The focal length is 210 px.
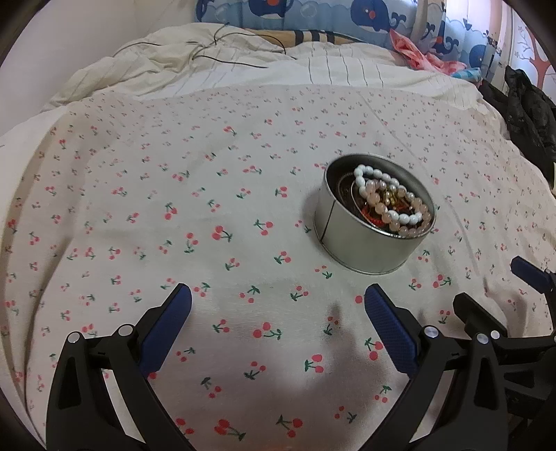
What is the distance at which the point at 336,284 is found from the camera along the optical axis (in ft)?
0.491

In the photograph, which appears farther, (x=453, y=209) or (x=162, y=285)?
(x=453, y=209)

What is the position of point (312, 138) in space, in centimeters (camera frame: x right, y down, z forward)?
(4.8, -11.7, 26.8)

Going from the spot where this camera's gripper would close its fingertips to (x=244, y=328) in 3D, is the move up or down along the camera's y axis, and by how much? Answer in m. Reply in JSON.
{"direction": "down", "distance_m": 0.035}

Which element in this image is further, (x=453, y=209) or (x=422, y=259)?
(x=453, y=209)

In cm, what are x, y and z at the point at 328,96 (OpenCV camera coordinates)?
(10.1, -25.2, 35.4)

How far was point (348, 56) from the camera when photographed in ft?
1.919

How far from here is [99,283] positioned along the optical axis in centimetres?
14.4

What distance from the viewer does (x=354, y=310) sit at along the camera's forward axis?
13.8 centimetres

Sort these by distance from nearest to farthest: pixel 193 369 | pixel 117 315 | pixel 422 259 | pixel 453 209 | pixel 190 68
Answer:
1. pixel 193 369
2. pixel 117 315
3. pixel 422 259
4. pixel 453 209
5. pixel 190 68

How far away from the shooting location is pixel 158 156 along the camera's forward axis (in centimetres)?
22.8

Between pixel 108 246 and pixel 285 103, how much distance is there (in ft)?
1.121

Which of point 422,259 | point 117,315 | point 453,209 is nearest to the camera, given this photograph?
point 117,315

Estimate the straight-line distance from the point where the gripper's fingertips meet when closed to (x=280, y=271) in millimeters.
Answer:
25

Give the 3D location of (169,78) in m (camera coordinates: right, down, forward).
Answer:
(-0.339, -0.469, 0.497)

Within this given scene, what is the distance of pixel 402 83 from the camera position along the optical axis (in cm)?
47.1

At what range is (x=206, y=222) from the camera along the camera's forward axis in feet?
0.597

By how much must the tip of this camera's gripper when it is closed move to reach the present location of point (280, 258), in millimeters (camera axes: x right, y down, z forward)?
(3, -10, 31)

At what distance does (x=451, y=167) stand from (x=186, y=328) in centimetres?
37.5

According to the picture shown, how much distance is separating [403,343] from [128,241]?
0.227m

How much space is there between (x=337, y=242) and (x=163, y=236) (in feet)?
0.496

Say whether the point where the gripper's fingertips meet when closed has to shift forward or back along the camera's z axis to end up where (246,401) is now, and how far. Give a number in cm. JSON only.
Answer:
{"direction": "back", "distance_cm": 3.6}

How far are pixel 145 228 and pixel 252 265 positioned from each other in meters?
0.116

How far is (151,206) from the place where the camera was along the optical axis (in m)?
0.193

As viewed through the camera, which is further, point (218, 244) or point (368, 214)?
point (218, 244)

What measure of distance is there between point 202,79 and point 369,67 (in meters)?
0.499

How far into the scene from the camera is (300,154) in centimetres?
24.1
